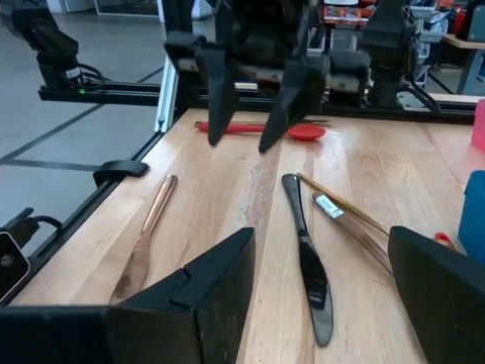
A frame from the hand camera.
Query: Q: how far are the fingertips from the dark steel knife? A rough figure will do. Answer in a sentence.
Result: The separation between the fingertips and the dark steel knife measures 19 cm.
